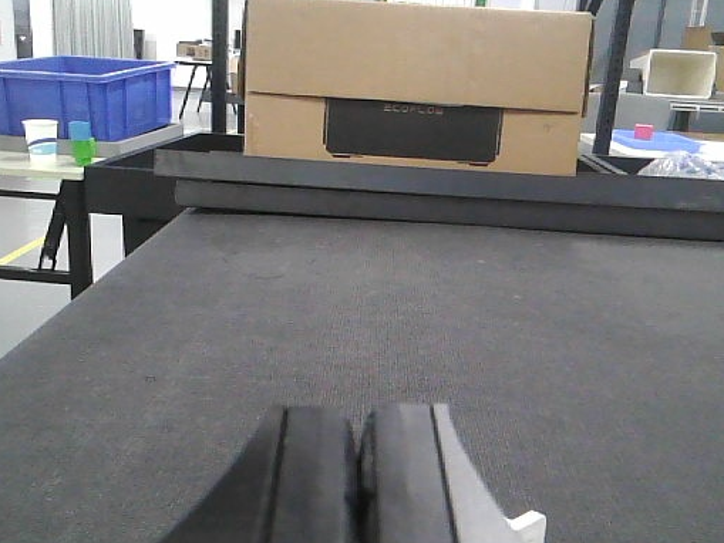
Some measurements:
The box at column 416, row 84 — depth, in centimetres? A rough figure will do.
94 cm
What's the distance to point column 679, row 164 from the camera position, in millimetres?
1741 mm
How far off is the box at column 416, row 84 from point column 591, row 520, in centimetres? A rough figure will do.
69 cm
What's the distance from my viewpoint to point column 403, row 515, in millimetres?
85 mm
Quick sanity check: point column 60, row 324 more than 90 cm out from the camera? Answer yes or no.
No
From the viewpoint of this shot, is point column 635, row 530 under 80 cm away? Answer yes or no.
Yes
